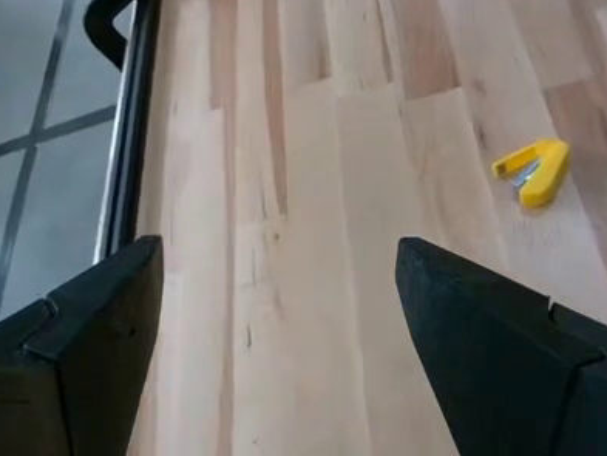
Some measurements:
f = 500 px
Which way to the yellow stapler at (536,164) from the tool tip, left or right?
right
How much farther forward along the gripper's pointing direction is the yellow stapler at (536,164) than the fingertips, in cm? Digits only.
18.0
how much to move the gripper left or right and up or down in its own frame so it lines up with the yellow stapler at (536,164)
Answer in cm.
16.1 to the right, then 3.4 down
